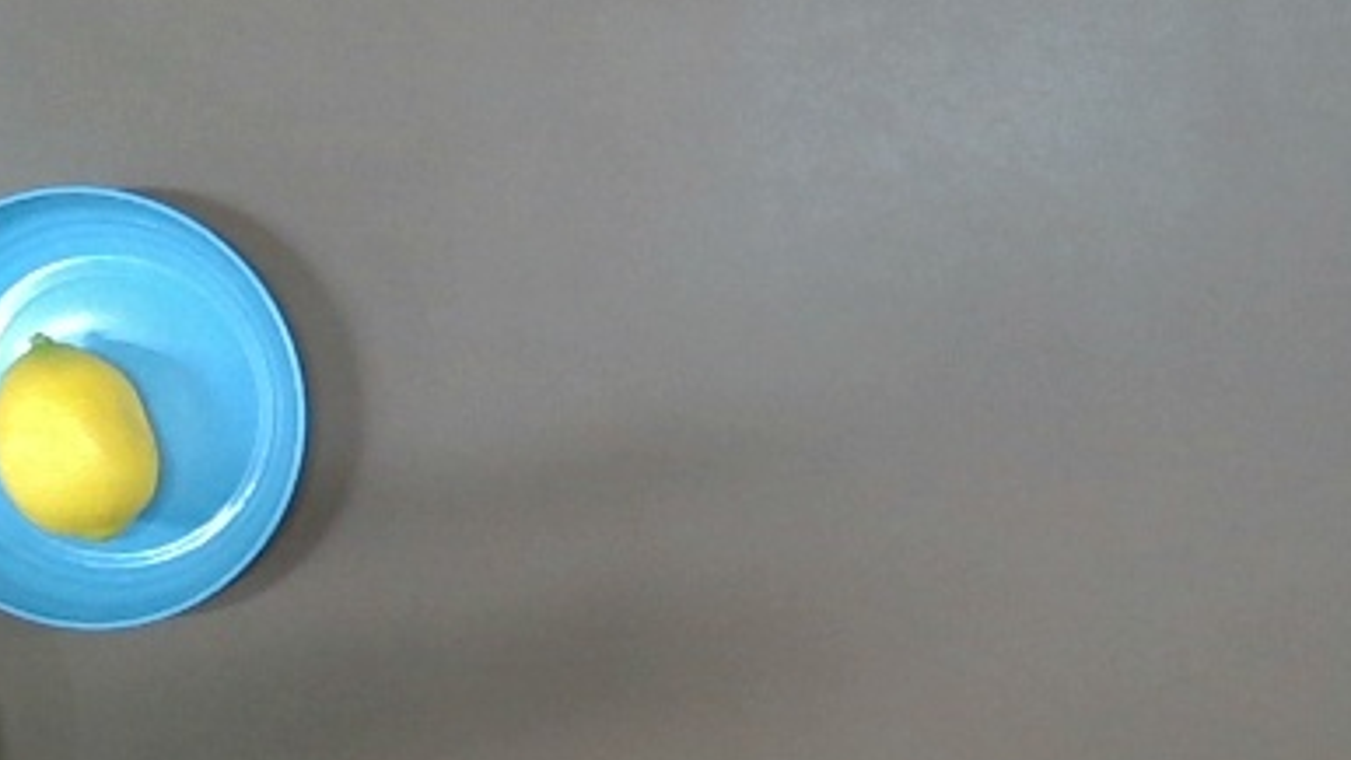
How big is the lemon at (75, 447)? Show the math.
Physical span ≈ 7.8 cm
Opposite edges: (4, 375), (137, 509)
Apparent span = √((137 - 4)² + (509 - 375)²) = 189 px
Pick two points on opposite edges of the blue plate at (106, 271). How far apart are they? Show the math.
Physical span ≈ 19.7 cm
Opposite edges: (85, 190), (85, 628)
Apparent span = 628 - 190 = 438 px
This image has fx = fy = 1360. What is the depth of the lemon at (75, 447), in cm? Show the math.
Distance = focal length × physical span / apparent span = 1360 × 7.8 / 189 = 56.1 cm
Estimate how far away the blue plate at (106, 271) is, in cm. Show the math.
Distance = focal length × physical span / apparent span = 1360 × 19.7 / 438 = 61.2 cm
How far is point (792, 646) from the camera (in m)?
0.630
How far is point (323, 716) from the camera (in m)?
0.635
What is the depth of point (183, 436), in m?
0.615
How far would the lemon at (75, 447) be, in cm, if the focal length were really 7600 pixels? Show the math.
Distance = focal length × physical span / apparent span = 7600 × 7.8 / 189 = 313.7 cm
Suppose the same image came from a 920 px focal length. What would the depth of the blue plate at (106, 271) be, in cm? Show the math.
Distance = focal length × physical span / apparent span = 920 × 19.7 / 438 = 41.4 cm
